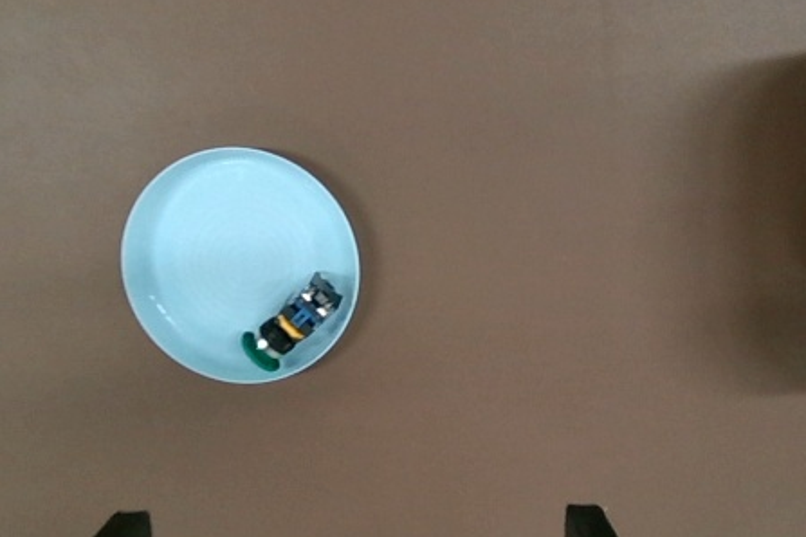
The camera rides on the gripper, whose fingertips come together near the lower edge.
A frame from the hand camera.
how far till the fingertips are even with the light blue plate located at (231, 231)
That'd be 0.386 meters.
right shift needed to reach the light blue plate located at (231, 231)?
No
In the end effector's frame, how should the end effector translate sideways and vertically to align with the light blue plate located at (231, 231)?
Move the gripper 0.127 meters to the left and 0.049 meters up.
